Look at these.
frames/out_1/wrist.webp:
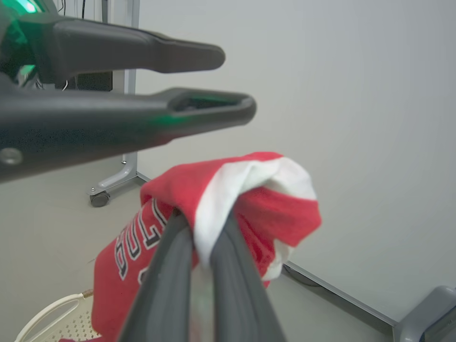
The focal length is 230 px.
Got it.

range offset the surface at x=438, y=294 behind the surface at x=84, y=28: 452 millimeters
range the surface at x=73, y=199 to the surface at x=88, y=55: 873 millimeters
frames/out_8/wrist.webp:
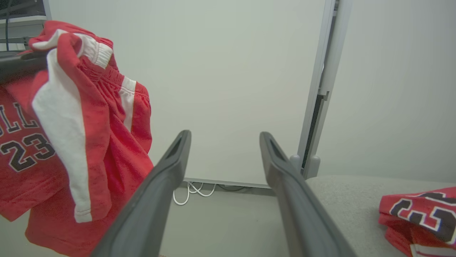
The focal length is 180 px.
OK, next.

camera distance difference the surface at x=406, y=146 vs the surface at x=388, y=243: 395 millimeters
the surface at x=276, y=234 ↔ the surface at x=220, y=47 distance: 697 millimeters
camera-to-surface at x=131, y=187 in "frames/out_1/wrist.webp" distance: 923 millimeters
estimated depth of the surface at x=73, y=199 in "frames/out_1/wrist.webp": 779 millimeters
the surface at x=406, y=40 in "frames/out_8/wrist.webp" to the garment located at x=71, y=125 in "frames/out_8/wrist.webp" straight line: 829 millimeters
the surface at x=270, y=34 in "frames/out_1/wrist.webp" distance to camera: 513 millimeters
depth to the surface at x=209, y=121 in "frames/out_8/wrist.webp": 691 millimeters
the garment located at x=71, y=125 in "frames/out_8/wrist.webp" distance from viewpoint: 133 millimeters
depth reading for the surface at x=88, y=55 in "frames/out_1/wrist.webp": 82 millimeters
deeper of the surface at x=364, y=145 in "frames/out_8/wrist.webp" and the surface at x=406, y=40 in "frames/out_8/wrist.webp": the surface at x=364, y=145 in "frames/out_8/wrist.webp"
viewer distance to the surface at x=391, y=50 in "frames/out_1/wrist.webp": 432 millimeters
